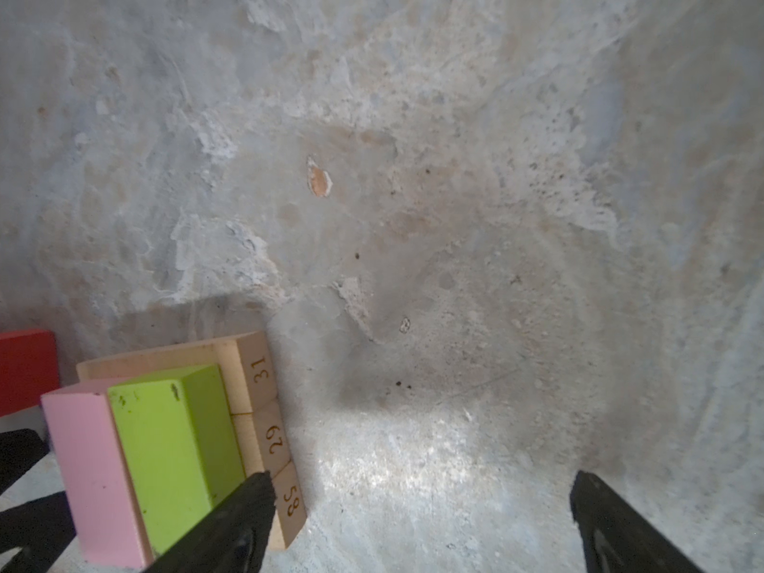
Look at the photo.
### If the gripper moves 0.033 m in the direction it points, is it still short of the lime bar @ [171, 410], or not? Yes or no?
no

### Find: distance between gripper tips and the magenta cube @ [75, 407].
0.117 m

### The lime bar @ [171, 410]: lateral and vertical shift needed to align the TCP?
0.075 m to the left; 0.017 m up

